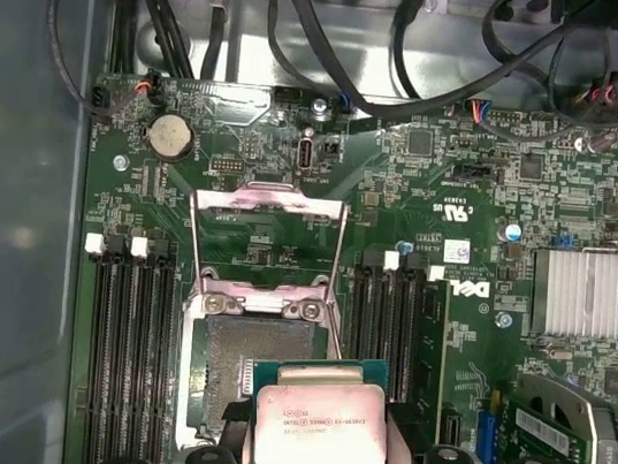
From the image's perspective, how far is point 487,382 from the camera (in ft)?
0.751

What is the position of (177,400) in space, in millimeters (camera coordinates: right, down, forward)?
(-64, 82, 216)

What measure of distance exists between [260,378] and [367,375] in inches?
1.40

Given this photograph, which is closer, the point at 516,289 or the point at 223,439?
the point at 223,439

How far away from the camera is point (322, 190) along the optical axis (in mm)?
228

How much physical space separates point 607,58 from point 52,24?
25.3cm

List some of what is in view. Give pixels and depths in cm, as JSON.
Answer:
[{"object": "silver heatsink", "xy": [584, 291], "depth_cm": 22.5}, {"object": "cpu", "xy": [319, 440], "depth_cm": 14.3}, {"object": "open motherboard socket", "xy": [241, 369], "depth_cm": 21.7}]

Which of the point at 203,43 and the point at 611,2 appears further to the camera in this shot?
the point at 203,43

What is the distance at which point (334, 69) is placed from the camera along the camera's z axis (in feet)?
0.612

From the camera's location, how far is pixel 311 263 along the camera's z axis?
22.5 cm

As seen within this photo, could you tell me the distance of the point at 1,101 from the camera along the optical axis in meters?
0.151

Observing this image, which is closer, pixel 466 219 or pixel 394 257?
pixel 394 257

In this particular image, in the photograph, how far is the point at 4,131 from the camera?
0.506 ft

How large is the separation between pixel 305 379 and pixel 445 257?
114mm

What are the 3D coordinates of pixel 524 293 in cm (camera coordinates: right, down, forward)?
(10.9, 3.1, 23.2)

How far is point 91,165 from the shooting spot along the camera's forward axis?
0.220 m

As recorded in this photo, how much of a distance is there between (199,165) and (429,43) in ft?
0.457

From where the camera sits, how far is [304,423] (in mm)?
143
